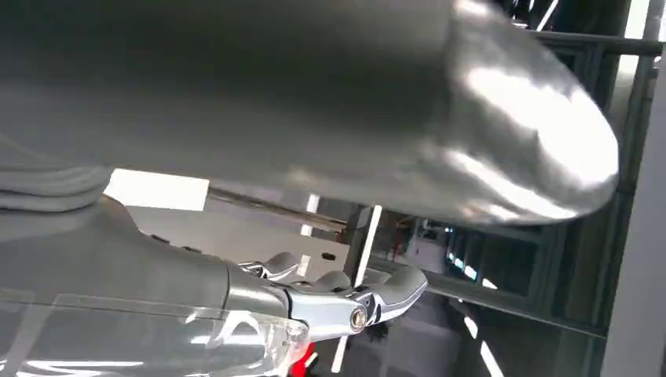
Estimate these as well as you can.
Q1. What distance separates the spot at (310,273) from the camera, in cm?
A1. 108.9 cm

